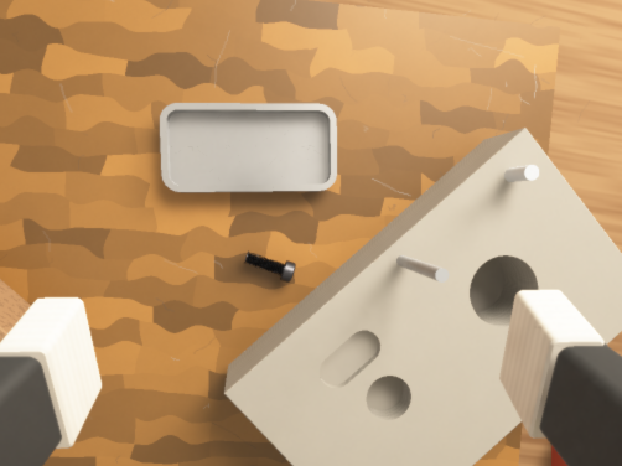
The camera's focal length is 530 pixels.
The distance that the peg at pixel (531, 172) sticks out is 2 cm.
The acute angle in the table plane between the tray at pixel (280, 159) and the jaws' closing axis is 0°.
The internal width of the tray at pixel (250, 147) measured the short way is 4 cm.
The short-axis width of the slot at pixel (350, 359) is 2 cm.
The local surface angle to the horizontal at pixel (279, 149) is 0°.
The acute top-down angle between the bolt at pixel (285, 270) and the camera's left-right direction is 20°.
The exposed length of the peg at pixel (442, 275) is 6 cm.
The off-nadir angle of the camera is 7°.
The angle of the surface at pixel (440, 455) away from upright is 90°.
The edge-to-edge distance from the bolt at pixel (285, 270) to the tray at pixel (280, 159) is 3 cm.
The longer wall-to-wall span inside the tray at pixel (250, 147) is 9 cm.
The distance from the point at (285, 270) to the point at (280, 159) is 6 cm.
